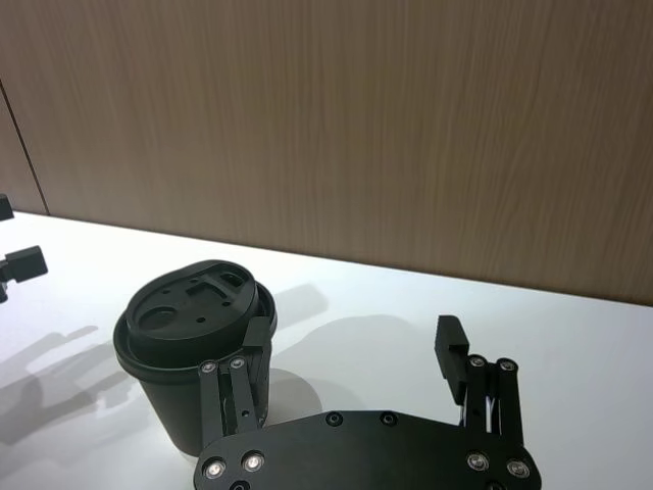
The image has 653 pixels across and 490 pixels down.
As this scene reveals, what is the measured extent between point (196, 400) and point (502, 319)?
0.922ft

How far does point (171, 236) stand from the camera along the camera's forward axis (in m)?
0.537

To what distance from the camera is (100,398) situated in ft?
0.961

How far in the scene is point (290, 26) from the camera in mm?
359

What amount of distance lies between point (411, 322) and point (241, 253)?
227mm

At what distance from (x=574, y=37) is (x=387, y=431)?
32.5 centimetres

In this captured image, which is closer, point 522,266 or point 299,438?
point 299,438

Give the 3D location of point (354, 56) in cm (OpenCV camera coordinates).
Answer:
(2.3, -16.8, 35.5)

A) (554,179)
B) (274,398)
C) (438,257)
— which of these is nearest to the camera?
(274,398)

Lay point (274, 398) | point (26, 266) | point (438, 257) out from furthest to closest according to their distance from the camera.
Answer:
point (438, 257) > point (274, 398) > point (26, 266)

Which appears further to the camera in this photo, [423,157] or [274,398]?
[423,157]

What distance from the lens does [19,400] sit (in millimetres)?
293

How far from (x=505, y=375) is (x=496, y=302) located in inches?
10.45

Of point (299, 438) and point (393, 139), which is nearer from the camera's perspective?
point (299, 438)

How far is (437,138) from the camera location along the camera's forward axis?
366 millimetres

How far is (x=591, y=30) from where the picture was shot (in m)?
0.292

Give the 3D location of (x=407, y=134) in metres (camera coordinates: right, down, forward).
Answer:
(0.074, -0.103, 0.373)

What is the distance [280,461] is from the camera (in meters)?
0.104

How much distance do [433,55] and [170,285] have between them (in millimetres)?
275

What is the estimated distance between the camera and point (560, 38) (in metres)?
0.300

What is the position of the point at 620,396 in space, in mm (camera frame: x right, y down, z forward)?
(216, 112, 293)

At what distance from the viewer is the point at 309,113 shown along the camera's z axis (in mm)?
395

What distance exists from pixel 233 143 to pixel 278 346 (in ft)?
0.753
